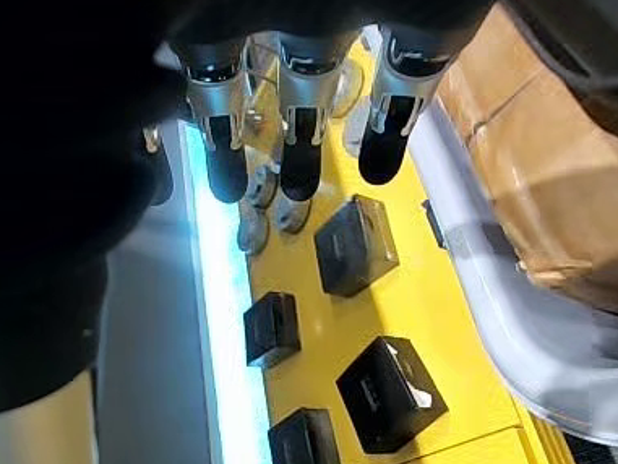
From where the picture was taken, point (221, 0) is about 6.6 cm away.
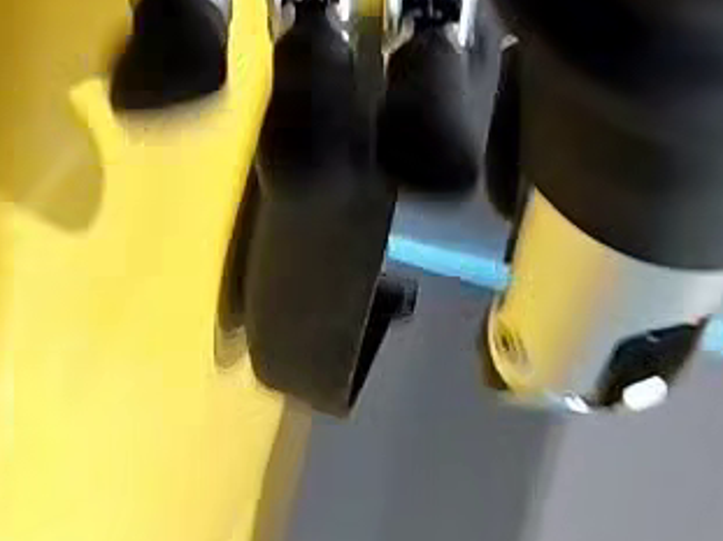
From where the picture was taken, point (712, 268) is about 7.7 cm away.
